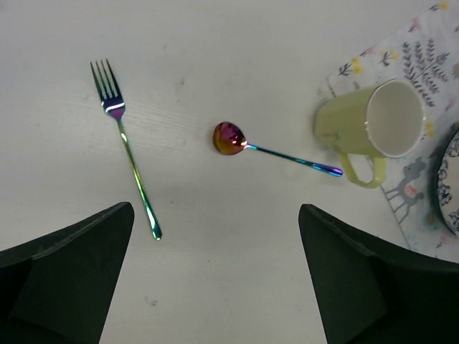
Operator: A person faces the camera. To push the iridescent spoon located at column 230, row 141 toward the fork located at column 113, row 105, which way should they slide it, their right or left? Format: JSON
Robot: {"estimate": "right"}
Operator: Would cropping away the right half of the photo leave the fork located at column 113, row 105 in it? Format: JSON
Robot: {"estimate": "yes"}
